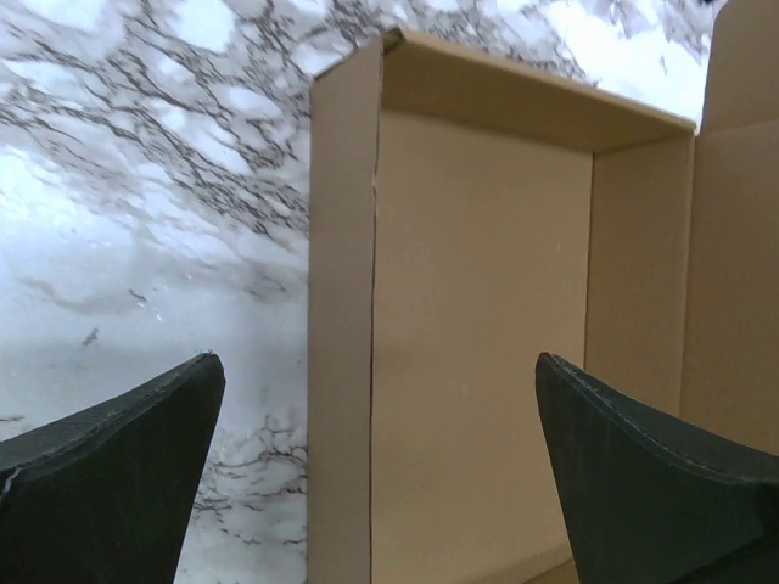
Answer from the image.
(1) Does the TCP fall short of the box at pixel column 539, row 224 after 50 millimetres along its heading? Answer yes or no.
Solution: Yes.
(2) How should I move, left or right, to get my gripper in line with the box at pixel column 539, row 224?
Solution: Hmm, right.
